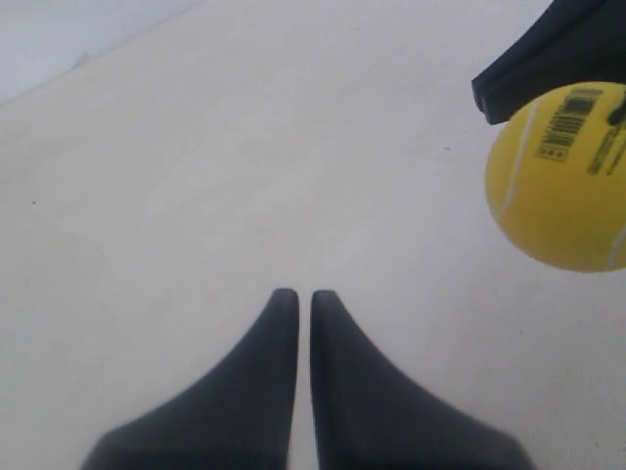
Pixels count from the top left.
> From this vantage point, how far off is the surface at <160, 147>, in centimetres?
39.2 centimetres
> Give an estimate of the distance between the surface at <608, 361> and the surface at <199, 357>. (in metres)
0.214 metres
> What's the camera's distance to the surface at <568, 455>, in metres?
0.221 metres
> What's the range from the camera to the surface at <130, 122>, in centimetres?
41.6 centimetres
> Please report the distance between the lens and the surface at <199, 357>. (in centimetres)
26.6 centimetres
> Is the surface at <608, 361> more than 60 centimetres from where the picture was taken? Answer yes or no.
no
